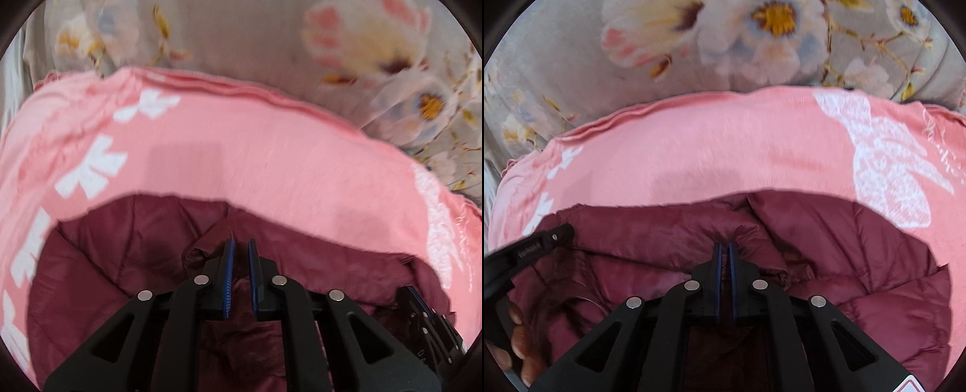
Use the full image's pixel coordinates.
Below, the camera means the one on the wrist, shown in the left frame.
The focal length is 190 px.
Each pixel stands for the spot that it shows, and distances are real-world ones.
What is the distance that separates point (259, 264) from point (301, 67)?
0.857ft

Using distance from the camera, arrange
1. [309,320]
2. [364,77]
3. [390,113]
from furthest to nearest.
[390,113] → [364,77] → [309,320]

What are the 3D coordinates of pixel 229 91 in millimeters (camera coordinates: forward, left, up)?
(270, 18, 170)

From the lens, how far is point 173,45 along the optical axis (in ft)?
0.713

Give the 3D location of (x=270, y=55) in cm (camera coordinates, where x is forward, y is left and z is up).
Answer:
(20.8, -4.2, 19.9)

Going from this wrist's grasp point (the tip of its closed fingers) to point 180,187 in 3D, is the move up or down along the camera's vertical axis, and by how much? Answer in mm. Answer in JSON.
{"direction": "up", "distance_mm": 44}

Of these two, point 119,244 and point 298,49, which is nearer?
point 119,244

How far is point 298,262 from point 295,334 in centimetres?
9.3

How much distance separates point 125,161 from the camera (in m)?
0.198

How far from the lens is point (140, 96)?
26.3 centimetres

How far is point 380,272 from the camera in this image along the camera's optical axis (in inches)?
5.54

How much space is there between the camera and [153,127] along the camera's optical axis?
0.749 feet

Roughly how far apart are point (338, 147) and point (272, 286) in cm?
23.3

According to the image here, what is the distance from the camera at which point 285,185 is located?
0.642 ft

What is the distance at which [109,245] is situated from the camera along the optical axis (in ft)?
0.401

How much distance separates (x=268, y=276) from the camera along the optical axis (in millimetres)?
83

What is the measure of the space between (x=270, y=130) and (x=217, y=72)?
14.4cm

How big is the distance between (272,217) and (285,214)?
0.044ft

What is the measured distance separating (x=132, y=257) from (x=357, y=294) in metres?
0.199

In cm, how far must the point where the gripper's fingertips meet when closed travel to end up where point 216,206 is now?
4.3

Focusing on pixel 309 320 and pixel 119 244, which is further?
pixel 119 244

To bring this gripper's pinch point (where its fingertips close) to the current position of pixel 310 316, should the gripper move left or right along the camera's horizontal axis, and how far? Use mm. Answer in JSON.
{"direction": "right", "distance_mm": 25}

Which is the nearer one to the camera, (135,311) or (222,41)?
(135,311)

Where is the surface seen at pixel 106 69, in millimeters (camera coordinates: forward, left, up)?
(259, 303, 286)

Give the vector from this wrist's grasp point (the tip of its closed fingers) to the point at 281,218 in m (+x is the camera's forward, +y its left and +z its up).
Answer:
(0.046, -0.039, 0.013)

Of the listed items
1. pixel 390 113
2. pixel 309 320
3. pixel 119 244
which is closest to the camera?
pixel 309 320

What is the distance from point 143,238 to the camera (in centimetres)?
13.1
